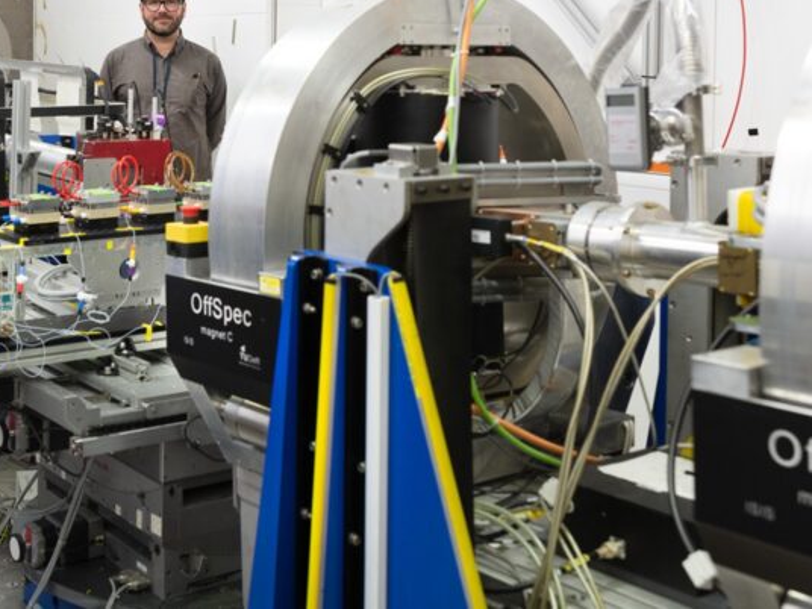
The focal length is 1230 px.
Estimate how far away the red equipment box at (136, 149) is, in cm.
356.4
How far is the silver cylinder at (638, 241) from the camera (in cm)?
155.6
